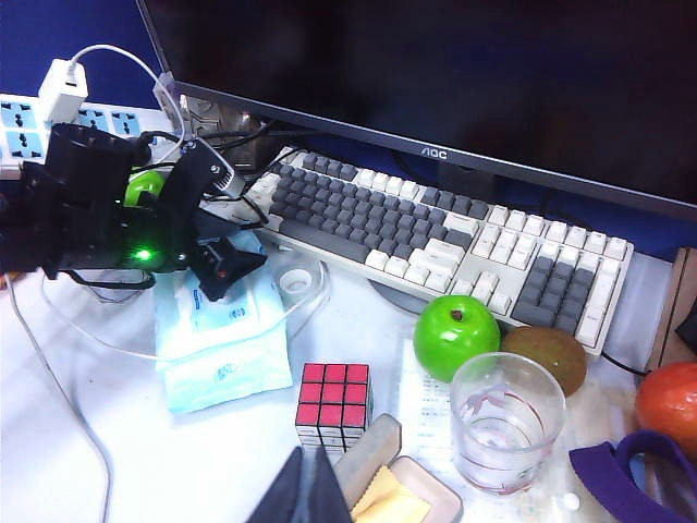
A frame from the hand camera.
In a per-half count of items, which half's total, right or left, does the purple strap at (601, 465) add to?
right
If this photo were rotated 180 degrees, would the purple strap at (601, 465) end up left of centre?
yes
